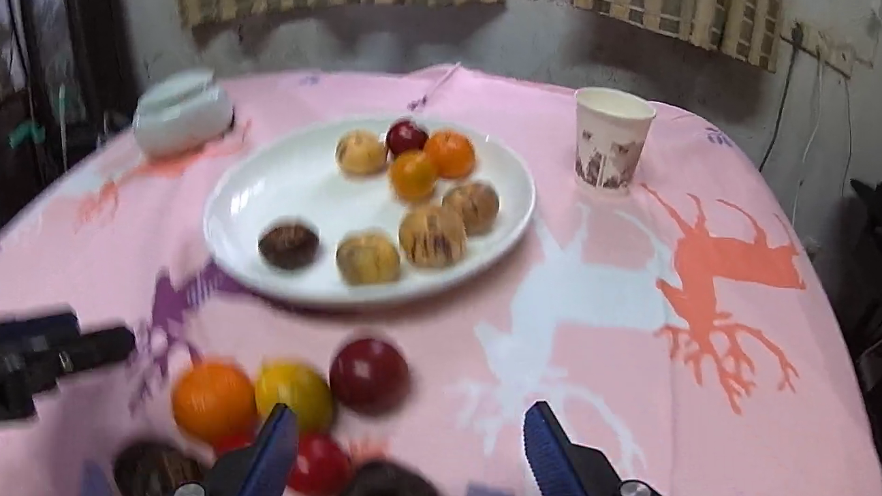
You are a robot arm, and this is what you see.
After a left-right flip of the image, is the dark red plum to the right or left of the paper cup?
right
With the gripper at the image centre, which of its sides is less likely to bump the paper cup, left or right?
left
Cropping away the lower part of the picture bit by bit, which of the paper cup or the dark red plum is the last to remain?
the paper cup
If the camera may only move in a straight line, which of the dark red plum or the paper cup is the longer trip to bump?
the paper cup
